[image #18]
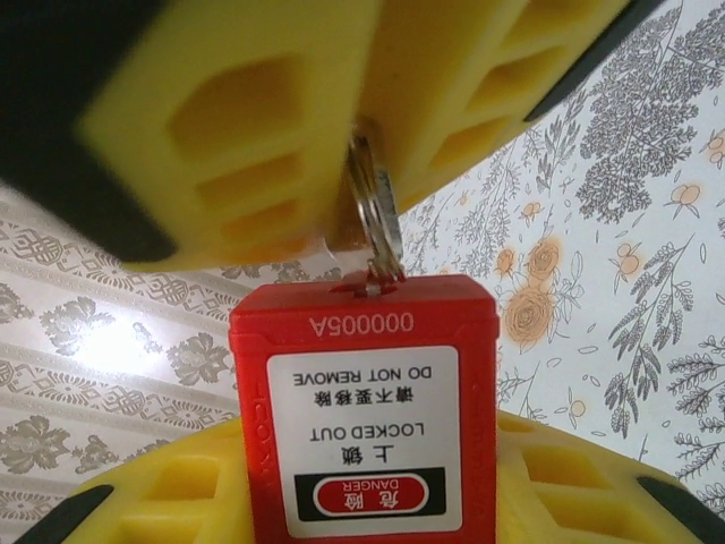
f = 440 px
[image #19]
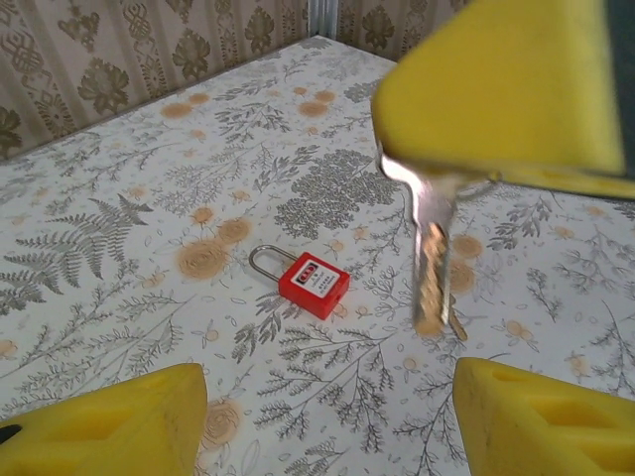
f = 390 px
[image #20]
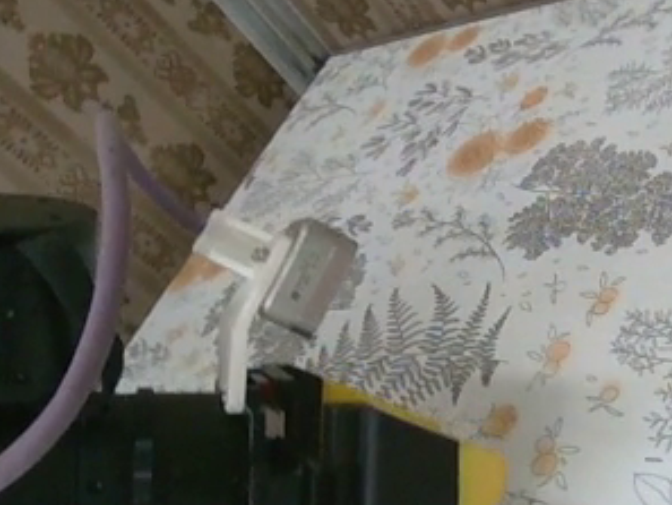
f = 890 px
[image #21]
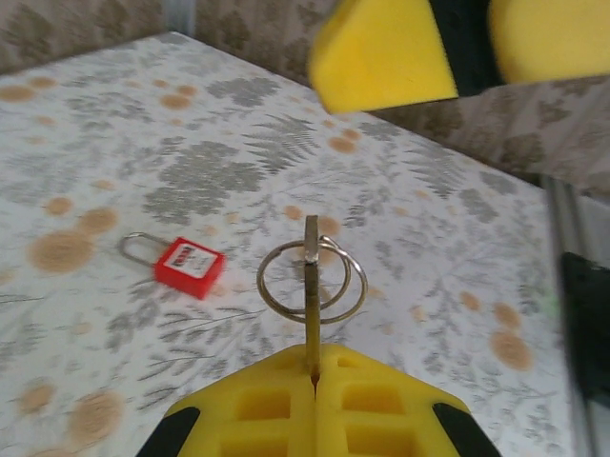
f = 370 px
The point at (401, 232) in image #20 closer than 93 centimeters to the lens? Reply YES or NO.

YES

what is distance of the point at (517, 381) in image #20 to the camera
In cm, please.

42.7 centimeters

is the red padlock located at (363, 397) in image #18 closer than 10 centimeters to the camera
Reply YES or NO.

YES

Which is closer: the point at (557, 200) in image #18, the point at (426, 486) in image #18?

the point at (426, 486) in image #18

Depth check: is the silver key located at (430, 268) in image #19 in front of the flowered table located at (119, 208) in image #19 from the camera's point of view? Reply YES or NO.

YES

